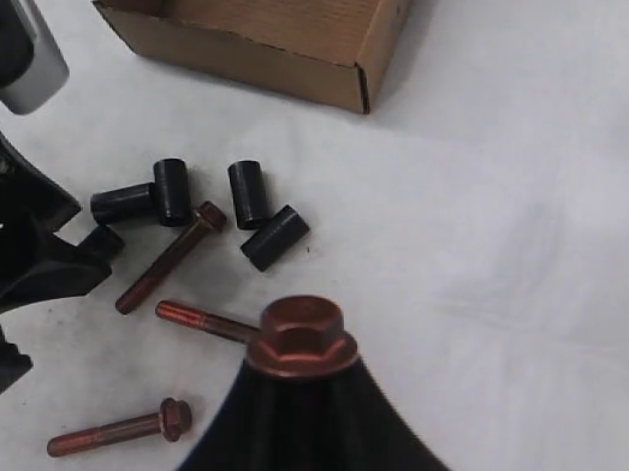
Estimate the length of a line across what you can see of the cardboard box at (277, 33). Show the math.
Real size: about 15.6 cm
Edge pixels: (116, 33), (399, 33)
Size in the image = 399 - 116 = 283 px
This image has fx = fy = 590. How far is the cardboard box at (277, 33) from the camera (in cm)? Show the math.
Depth = focal length * real size / size in the image = 590 * 15.6 / 283 = 32.5 cm
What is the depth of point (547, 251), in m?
0.29
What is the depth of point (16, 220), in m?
0.25
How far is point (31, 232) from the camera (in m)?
0.24
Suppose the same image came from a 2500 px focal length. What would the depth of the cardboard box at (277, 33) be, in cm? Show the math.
Depth = focal length * real size / size in the image = 2500 * 15.6 / 283 = 137.8 cm
